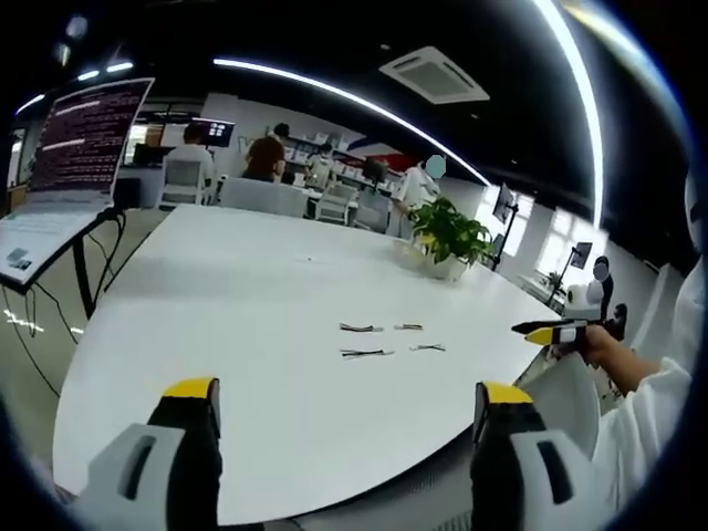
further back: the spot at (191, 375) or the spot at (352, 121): the spot at (352, 121)
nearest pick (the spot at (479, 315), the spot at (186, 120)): the spot at (479, 315)
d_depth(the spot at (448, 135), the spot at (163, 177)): 2.17 m
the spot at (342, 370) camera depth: 0.33 m
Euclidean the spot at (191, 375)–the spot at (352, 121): 6.26 m
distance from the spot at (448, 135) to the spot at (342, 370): 4.89 m
